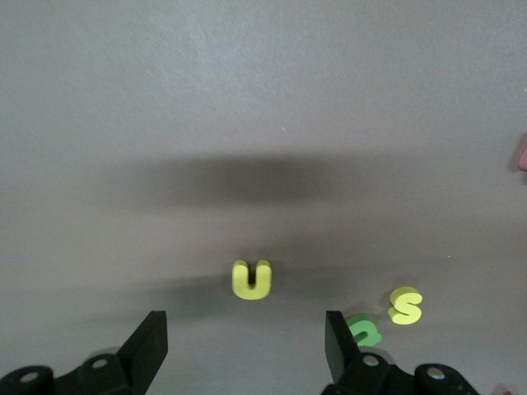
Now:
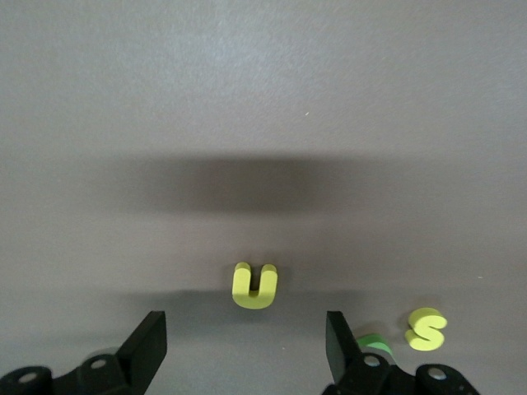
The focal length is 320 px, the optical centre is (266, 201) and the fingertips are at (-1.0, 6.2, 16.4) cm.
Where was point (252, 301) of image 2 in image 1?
[250, 292]
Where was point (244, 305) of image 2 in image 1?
[243, 296]
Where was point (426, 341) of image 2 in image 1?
[406, 316]
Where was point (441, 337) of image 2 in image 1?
[419, 311]
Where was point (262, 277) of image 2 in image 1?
[257, 271]
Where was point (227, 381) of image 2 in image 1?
[230, 363]
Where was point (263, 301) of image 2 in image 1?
[260, 292]
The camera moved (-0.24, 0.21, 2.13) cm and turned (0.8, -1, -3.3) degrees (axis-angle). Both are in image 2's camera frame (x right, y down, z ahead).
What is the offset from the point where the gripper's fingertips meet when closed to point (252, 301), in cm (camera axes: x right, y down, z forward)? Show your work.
In image 1: (250, 292)
Lens distortion: small
With the camera's turn undone = (250, 292) rotated by (-0.8, 1, 3.3) degrees = (250, 296)
Shift in y = 296 - 301 = -5 px, too small to triangulate
Estimated depth ~ 17.3 cm
Right of the camera = (x - centre x) * depth / focal length = (252 - 266) * 17.3 / 320 = -0.8 cm
Down from the camera = (y - centre y) * depth / focal length = (301 - 201) * 17.3 / 320 = 5.4 cm
Offset = (right, down, depth) - fingertips = (-0.8, 5.4, 17.3) - (-1.0, 6.2, 16.4) = (0.2, -0.8, 0.9) cm
Between the fingers? maybe
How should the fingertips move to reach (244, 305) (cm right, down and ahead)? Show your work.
In image 1: (243, 296)
Lens distortion: small
With the camera's turn undone = (243, 296) rotated by (-0.8, 1, 3.3) degrees = (243, 299)
Shift in y = 299 - 305 = -6 px, too small to triangulate
Estimated depth ~ 17.3 cm
Right of the camera = (x - centre x) * depth / focal length = (244 - 266) * 17.3 / 320 = -1.2 cm
Down from the camera = (y - centre y) * depth / focal length = (305 - 201) * 17.3 / 320 = 5.6 cm
Offset = (right, down, depth) - fingertips = (-1.2, 5.6, 17.3) - (-1.0, 6.2, 16.4) = (-0.2, -0.6, 0.9) cm
Between the fingers? maybe
